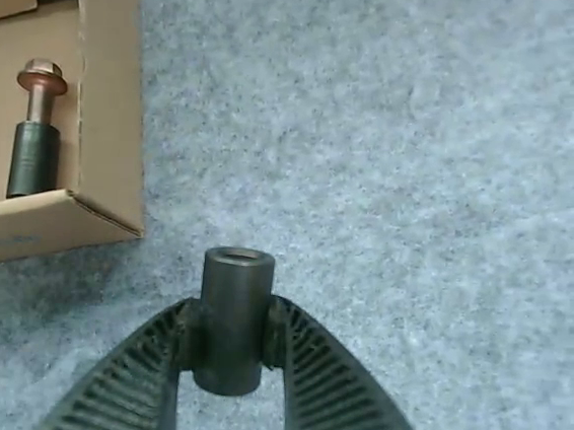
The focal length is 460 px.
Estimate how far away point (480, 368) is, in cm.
15.5
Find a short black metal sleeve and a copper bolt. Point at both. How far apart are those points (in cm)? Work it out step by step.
Short black metal sleeve: at (37, 146), depth ≈ 19.7 cm
Copper bolt: at (41, 77), depth ≈ 20.6 cm
Difference across the image ≈ 3.2 cm
Depth difference = 20.6 - 19.7 = 0.9 cm
Straight-line distance = √(difference across the image² + depth difference²) = √(3.2² + 0.9²) = 3.3 cm
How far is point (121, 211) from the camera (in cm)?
17.5
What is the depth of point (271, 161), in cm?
19.1
